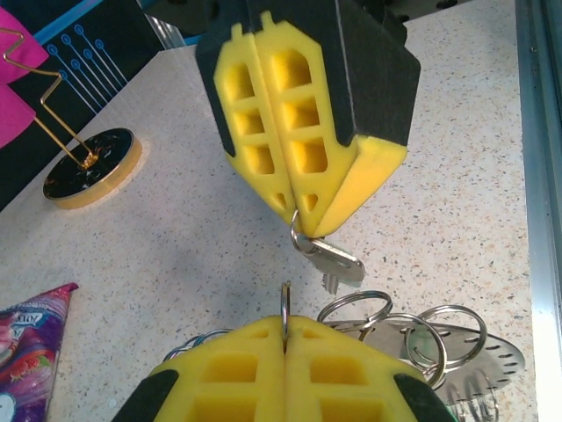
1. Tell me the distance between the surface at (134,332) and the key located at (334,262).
approx. 10.3in
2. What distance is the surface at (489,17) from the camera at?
approx. 17.4in
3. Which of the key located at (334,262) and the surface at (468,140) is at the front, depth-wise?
the key located at (334,262)
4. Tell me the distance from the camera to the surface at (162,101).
approx. 24.1in
